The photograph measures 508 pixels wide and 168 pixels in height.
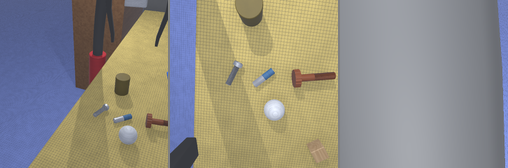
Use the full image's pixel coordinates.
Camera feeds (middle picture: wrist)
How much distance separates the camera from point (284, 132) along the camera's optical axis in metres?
0.403

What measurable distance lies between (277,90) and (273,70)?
61 millimetres

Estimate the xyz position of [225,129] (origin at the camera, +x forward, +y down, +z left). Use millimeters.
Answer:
(411, 139, 85)

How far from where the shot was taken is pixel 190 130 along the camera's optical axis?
140.1 centimetres

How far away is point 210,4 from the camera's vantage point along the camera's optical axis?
0.343m

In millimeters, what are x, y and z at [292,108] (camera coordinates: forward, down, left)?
(387, 74, -113)

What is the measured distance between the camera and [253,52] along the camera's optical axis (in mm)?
361

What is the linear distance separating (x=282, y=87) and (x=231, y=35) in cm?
19.8

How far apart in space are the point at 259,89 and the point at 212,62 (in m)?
0.148

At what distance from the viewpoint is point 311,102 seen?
380mm

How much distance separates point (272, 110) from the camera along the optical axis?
334mm

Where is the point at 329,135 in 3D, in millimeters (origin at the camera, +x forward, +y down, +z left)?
(399, 159, -233)

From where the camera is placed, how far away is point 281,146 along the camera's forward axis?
0.413 m

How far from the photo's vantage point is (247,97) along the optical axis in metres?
0.387

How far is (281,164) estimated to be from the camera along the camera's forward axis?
1.401 ft
